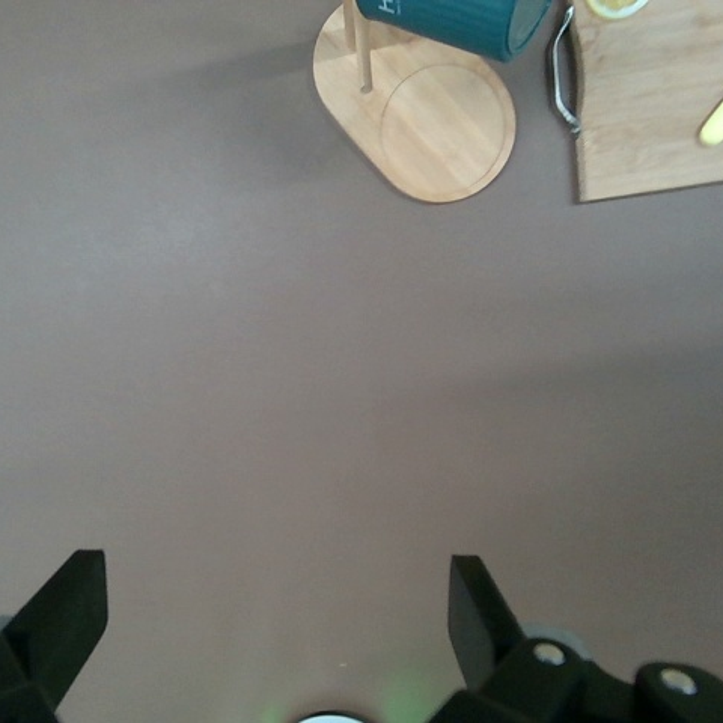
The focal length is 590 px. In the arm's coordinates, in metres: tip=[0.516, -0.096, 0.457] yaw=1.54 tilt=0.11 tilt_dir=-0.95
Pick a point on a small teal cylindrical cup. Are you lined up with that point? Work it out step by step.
Small teal cylindrical cup: pixel (493, 29)
Going straight down, the gripper lands at: (342, 360)
Offset right in the picture: about 0.094 m
Offset up in the picture: about 0.218 m
Picture right, in the arm's axes = (cos(yaw), sin(yaw)) = (cos(1.54), sin(1.54)) = (0.031, 1.000)
Picture up, in the arm's axes = (-sin(yaw), cos(yaw)) = (-1.000, 0.031)
Move = offset right * picture right + offset up * picture up = 0.094 * (0.031, 1.000) + 0.218 * (-1.000, 0.031) = (-0.215, 0.101) m
Goal = tip + move = (0.516, -0.096) + (-0.215, 0.101) = (0.301, 0.005) m
Length of the move = sqrt((-0.215)^2 + 0.101^2) = 0.238 m
Lined up (within 0.02 m)? 0.238 >= 0.02, so no
